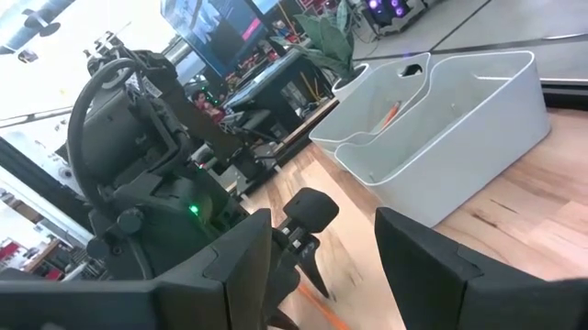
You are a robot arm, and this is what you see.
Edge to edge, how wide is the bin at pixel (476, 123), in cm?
Best guess: 17.9 centimeters.
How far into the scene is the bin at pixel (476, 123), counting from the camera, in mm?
Estimated at 265 millimeters.
